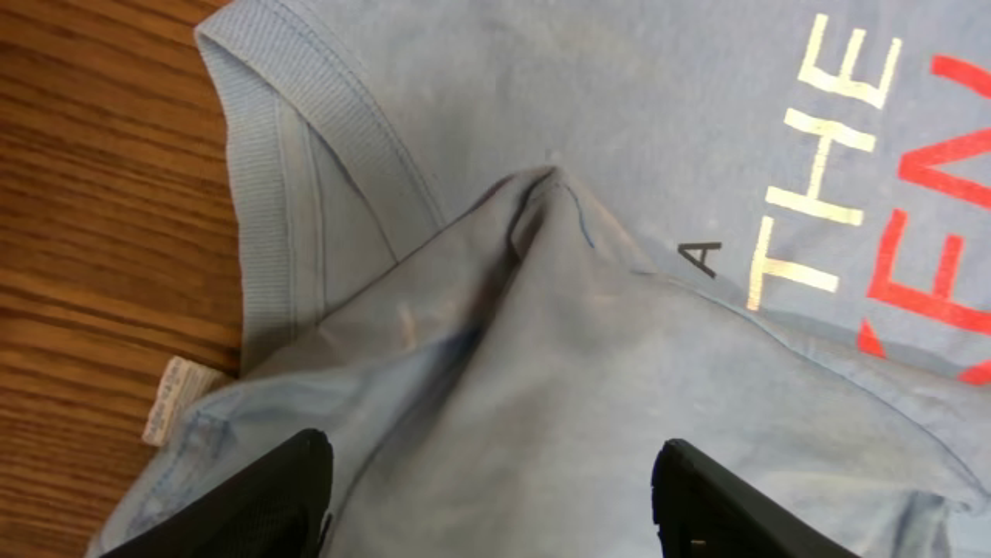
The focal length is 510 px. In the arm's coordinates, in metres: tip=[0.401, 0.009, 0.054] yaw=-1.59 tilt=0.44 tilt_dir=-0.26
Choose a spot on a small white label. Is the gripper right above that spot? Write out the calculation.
Small white label: at (191, 380)
Where the gripper would land: (473, 387)
Error right in the picture: about -0.083 m
Error up in the picture: about 0.001 m
Picture right, in the arm's axes = (cos(yaw), sin(yaw)) = (cos(-1.59), sin(-1.59)) = (-0.019, -1.000)
Picture up, in the arm's axes = (-sin(yaw), cos(yaw)) = (1.000, -0.019)
Move = error right * picture right + error up * picture up = -0.083 * (-0.019, -1.000) + 0.001 * (1.000, -0.019) = (0.003, 0.083) m
Goal = tip + move = (0.401, 0.009) + (0.003, 0.083) = (0.404, 0.092) m
Length of the move = sqrt(0.003^2 + 0.083^2) = 0.083 m
Lined up (within 0.02 m)? 0.083 >= 0.02, so no
